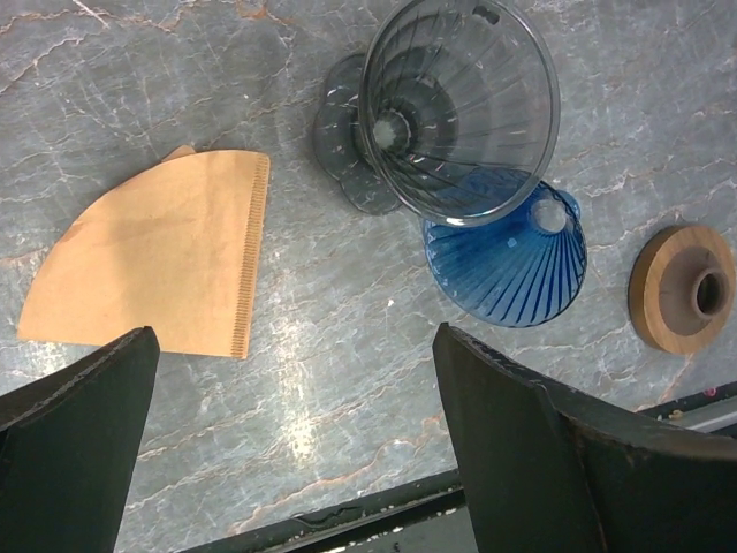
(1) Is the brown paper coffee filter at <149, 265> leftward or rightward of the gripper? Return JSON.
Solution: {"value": "left"}
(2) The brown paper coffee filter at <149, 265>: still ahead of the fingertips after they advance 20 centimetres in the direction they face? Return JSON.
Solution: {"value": false}
